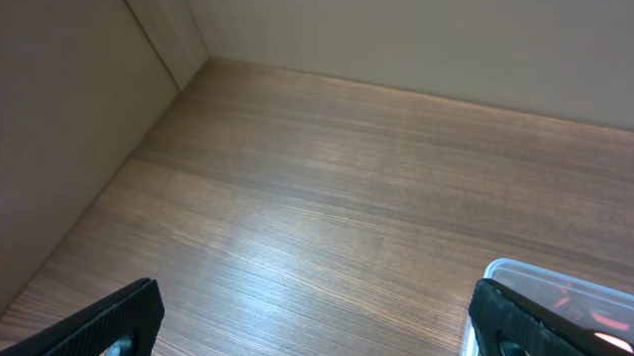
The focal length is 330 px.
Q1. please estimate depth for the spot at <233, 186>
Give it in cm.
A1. 51.9 cm

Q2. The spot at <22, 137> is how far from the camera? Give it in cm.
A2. 41.9 cm

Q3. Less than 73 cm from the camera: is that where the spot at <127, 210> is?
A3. Yes

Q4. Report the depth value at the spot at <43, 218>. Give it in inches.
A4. 18.6 in

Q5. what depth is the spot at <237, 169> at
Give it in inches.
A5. 21.1 in

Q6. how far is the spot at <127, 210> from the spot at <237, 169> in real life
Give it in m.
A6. 0.186 m

